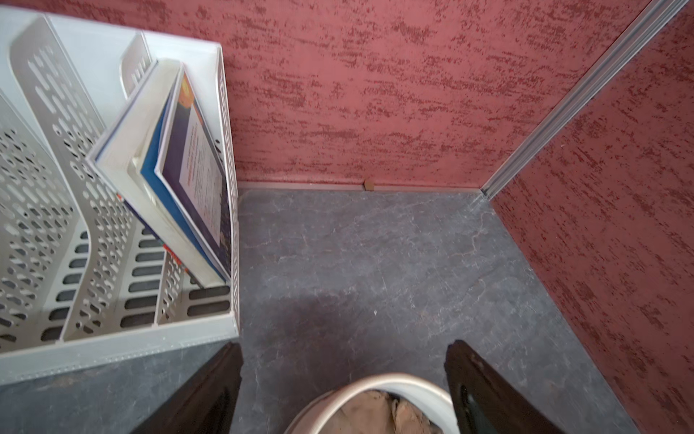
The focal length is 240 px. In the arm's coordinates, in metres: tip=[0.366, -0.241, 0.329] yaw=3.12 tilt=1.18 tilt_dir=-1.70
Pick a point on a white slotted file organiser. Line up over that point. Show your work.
White slotted file organiser: pixel (99, 299)
Spot straight below the gripper: (283, 411)
Offset right in the picture ≈ -0.257 m
Offset up in the picture ≈ 0.104 m
Picture right, in the arm's axes = (cos(yaw), sin(yaw)) = (cos(3.12), sin(3.12)) = (-1.000, 0.022)
Picture up, in the arm's axes = (-sin(yaw), cos(yaw)) = (-0.022, -1.000)
Move = offset right * picture right + offset up * picture up = -0.257 * (-1.000, 0.022) + 0.104 * (-0.022, -1.000) = (0.255, -0.110) m
New position = tip + move = (0.366, -0.241) + (0.255, -0.110) = (0.621, -0.351) m
Distance to move = sqrt(0.255^2 + (-0.110)^2) = 0.278 m
Lined up before the move (within 0.02 m)? 0.278 >= 0.02, so no
